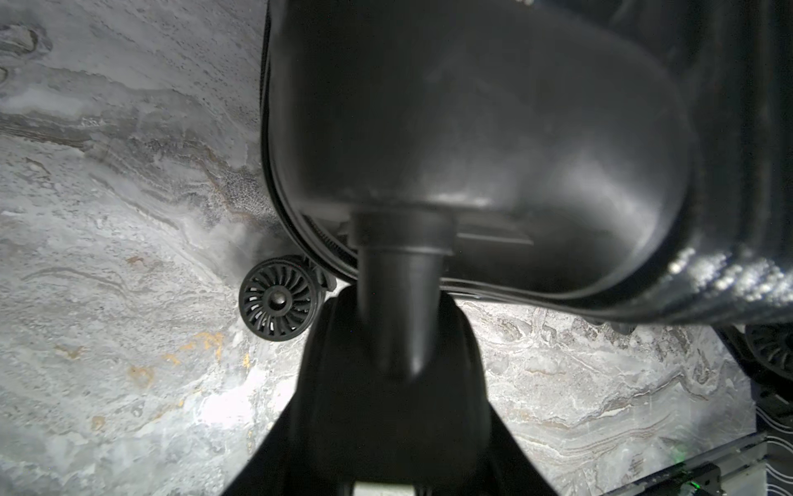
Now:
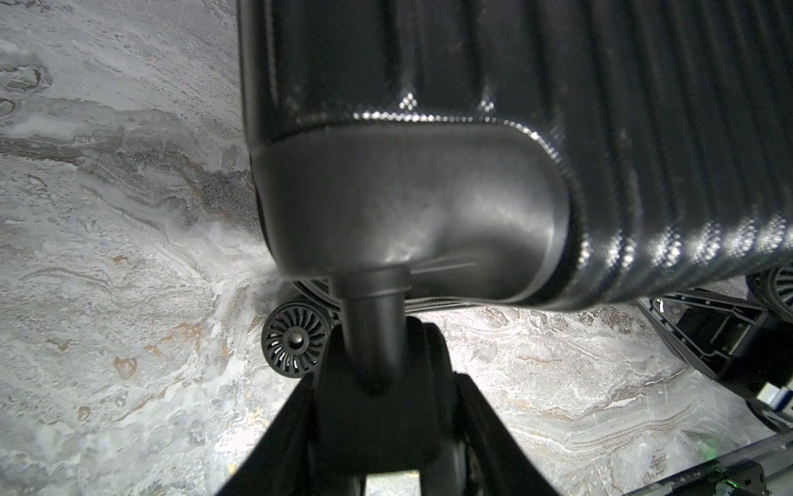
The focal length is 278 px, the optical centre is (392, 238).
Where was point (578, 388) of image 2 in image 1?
[576, 399]
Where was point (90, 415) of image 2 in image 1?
[104, 425]
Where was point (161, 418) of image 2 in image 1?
[179, 427]
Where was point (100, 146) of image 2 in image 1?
[110, 129]
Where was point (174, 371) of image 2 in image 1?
[193, 381]
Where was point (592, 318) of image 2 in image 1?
[596, 333]
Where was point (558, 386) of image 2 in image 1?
[559, 397]
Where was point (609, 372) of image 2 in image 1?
[605, 384]
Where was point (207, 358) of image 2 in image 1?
[228, 367]
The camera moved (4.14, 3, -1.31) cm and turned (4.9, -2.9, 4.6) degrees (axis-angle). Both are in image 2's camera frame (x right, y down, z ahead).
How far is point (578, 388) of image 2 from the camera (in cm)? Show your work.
In image 1: (576, 399)
Lens distortion: small, but non-square pixels can throw off triangulation
Depth ~ 33.4 cm
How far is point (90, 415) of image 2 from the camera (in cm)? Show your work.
In image 1: (104, 425)
Lens distortion: small, but non-square pixels can throw off triangulation
Depth ~ 19.5 cm
